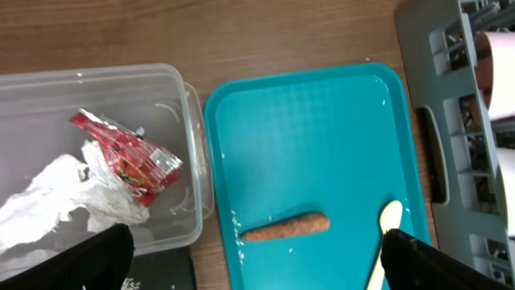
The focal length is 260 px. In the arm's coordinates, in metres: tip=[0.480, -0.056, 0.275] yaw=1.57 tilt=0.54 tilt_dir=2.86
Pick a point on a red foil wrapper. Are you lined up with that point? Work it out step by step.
Red foil wrapper: at (132, 164)
Where the gripper would land: (227, 181)
Error right in the image ~ -0.117 m
Error up in the image ~ 0.023 m
Image right, in the arm's axes = (cos(yaw), sin(yaw)) = (cos(1.57), sin(1.57)) = (0.001, 1.000)
Image up, in the arm's axes = (-sin(yaw), cos(yaw)) = (-1.000, 0.001)
Move = error right * image right + error up * image up = -0.117 * (0.001, 1.000) + 0.023 * (-1.000, 0.001) = (-0.023, -0.117) m
Target = tip + move = (0.480, -0.056) + (-0.023, -0.117) = (0.457, -0.173) m
Distance to move = sqrt((-0.023)**2 + (-0.117)**2) = 0.119 m
Lined up (within 0.02 m)? 0.119 >= 0.02, so no
